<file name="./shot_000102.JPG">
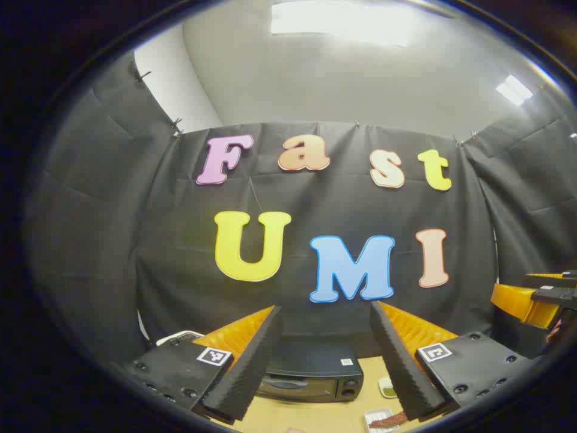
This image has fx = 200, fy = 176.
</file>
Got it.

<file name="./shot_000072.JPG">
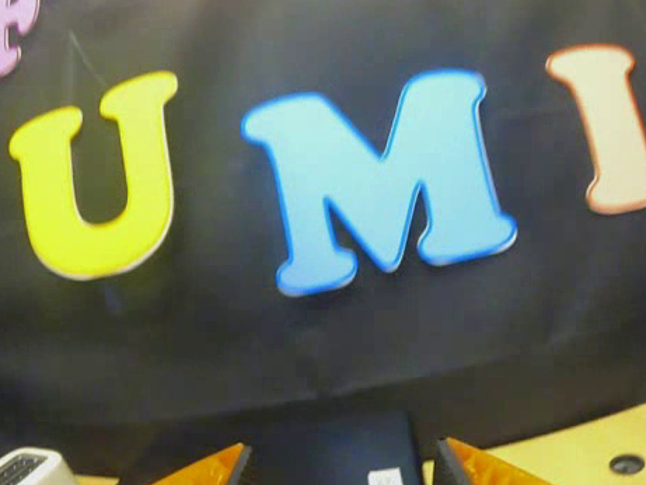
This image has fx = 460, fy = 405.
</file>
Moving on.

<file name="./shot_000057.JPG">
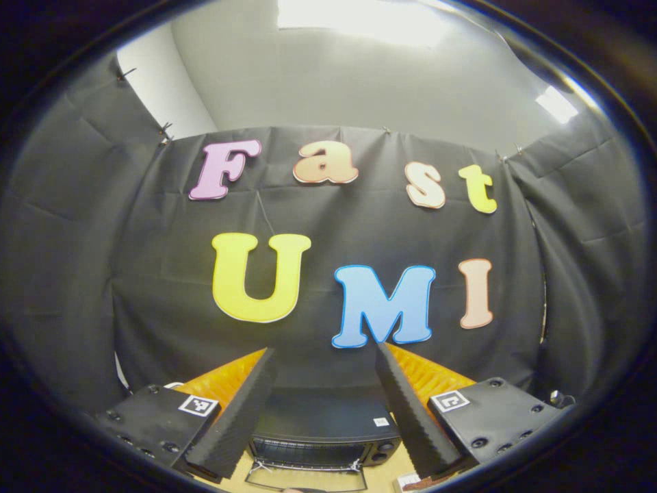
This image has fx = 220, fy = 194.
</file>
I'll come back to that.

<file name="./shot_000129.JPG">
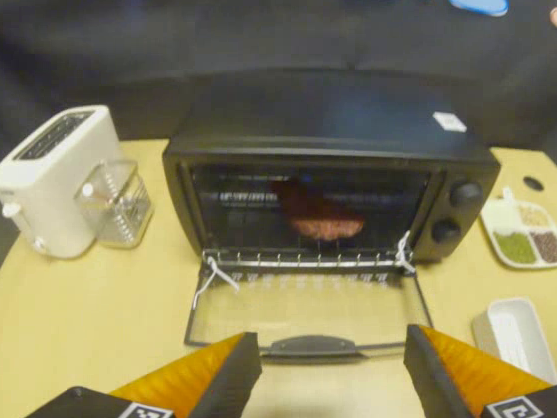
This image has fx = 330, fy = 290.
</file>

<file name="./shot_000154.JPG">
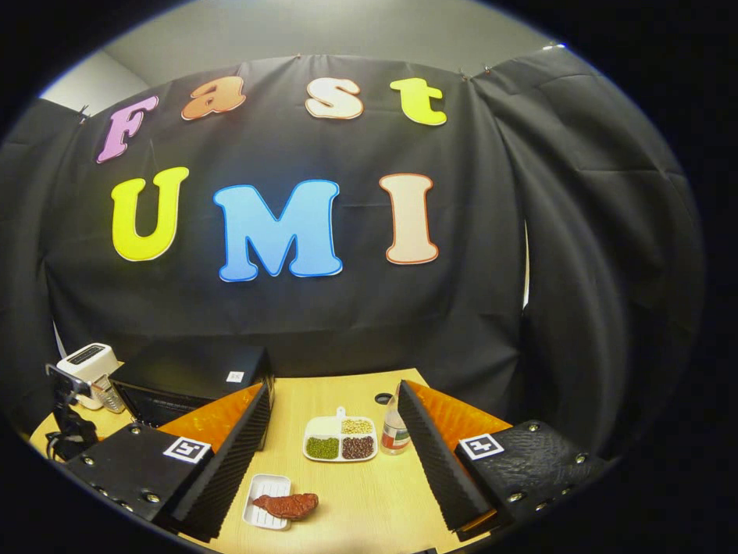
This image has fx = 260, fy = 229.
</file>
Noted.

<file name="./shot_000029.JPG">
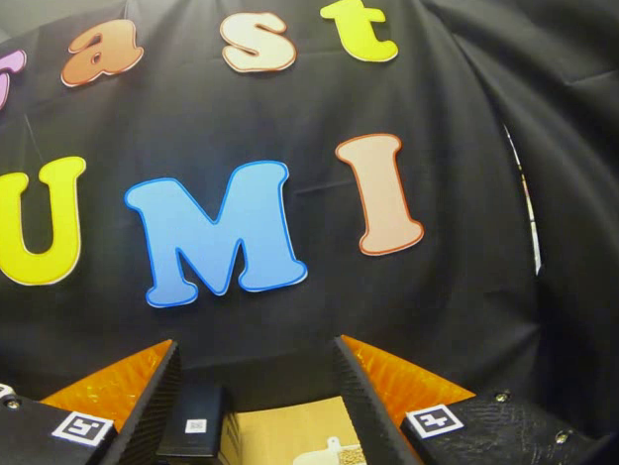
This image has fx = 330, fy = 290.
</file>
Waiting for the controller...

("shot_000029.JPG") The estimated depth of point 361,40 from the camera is 0.738m.
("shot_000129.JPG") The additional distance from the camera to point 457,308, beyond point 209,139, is 0.047m.
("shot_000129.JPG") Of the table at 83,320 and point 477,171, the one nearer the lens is point 477,171.
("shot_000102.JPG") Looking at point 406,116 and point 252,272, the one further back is point 406,116.
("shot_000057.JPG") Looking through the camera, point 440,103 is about 1.482m away.
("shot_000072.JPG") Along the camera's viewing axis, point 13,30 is 0.607m out.
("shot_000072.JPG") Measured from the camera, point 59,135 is 0.606m away.
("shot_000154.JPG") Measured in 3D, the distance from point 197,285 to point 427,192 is 0.750m.
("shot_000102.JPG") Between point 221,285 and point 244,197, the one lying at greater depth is point 244,197.
